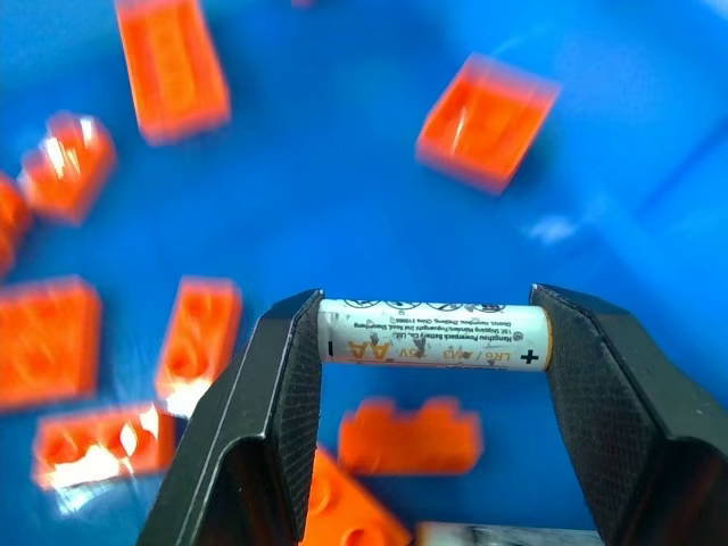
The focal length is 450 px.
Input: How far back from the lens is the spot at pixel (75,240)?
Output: 16.2 cm or so.
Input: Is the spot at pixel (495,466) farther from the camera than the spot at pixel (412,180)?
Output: Nope.
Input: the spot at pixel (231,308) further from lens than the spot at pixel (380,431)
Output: Yep.
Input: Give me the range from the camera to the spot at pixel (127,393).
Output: The spot at pixel (127,393) sits about 13.8 cm away.
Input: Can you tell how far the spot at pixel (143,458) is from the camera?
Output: Depth: 12.4 cm.
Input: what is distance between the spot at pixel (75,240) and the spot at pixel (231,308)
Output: It comes to 7.0 cm.
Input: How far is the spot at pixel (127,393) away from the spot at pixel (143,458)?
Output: I get 2.3 cm.
